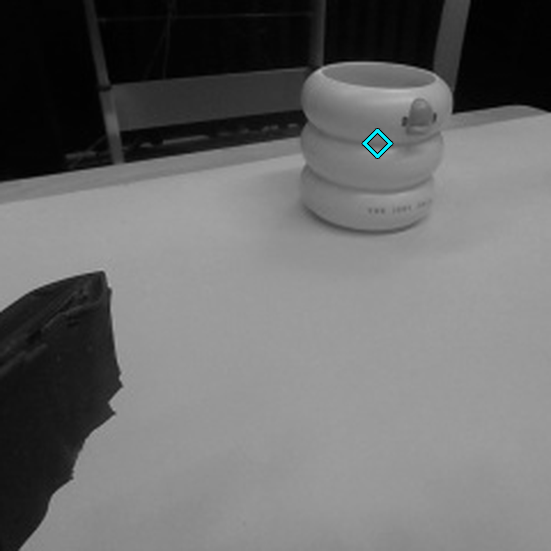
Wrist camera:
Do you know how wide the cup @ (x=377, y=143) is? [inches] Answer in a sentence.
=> The width of the cup @ (x=377, y=143) is 3.8 inches.
